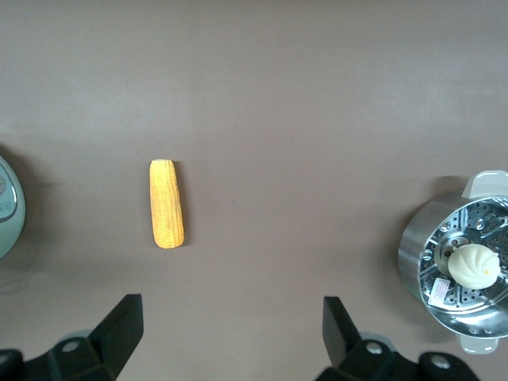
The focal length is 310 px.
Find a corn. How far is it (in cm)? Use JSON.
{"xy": [166, 203], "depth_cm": 51.5}
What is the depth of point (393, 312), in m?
0.58
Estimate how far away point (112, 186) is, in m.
0.56
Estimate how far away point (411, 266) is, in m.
0.51
